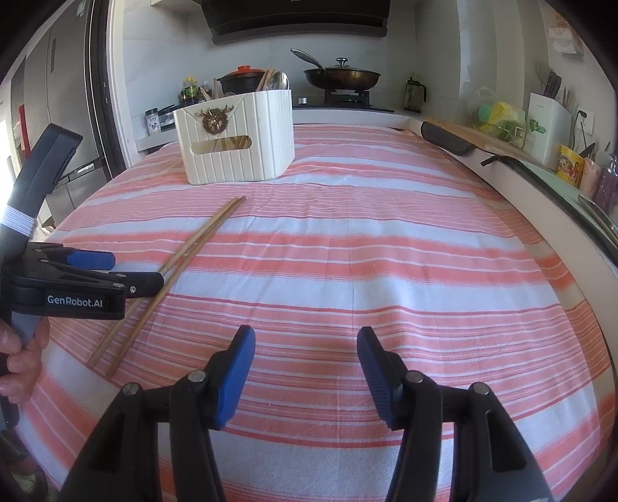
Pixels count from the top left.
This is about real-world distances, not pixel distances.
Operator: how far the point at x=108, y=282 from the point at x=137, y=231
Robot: 165 millimetres
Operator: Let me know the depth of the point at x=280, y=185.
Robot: 289 millimetres
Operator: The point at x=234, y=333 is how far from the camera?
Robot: 134 millimetres
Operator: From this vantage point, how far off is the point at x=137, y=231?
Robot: 232 millimetres
